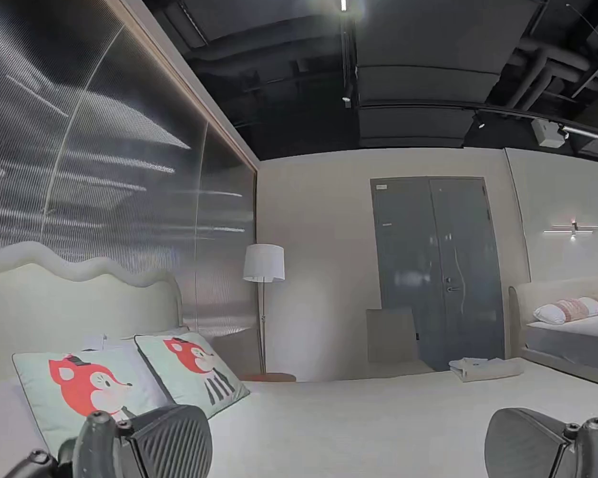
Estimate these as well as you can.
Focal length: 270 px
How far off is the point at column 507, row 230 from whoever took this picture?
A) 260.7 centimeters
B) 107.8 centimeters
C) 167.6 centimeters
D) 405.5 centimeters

A

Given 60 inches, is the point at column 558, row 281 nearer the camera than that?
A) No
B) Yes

A

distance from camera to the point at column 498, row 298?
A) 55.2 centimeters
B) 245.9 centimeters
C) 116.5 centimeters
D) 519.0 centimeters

B

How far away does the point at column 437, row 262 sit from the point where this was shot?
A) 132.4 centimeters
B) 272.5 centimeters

B

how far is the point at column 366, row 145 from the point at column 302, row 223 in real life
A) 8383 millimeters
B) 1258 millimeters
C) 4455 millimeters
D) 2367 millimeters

B

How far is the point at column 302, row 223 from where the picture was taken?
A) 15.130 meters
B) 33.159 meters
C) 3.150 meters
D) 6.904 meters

C

